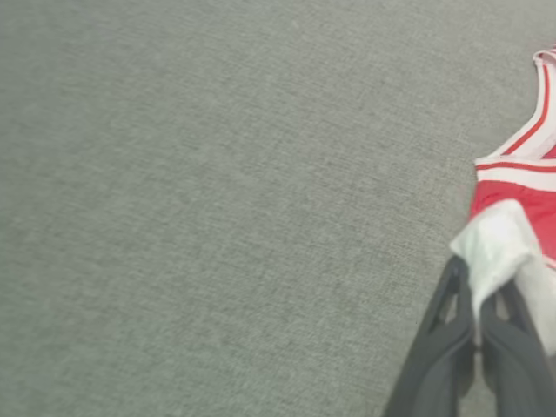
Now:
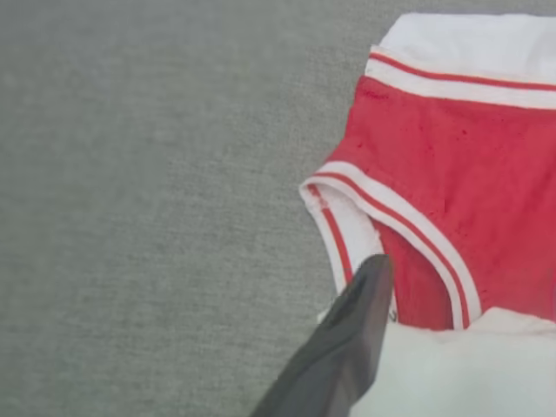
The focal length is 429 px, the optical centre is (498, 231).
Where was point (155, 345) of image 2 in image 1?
[368, 207]
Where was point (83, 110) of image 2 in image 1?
[340, 54]
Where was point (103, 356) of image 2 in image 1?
[332, 203]
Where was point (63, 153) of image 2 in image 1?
[325, 75]
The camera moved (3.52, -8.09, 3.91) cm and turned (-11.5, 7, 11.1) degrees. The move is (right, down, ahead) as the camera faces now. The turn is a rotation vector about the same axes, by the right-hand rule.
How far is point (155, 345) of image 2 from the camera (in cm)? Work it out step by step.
Same point in image 1: (368, 207)
Lens distortion: too large to triangulate
Depth: about 15.7 cm
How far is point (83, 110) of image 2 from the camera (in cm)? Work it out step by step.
Same point in image 1: (340, 54)
Lens distortion: too large to triangulate
Depth: about 18.5 cm
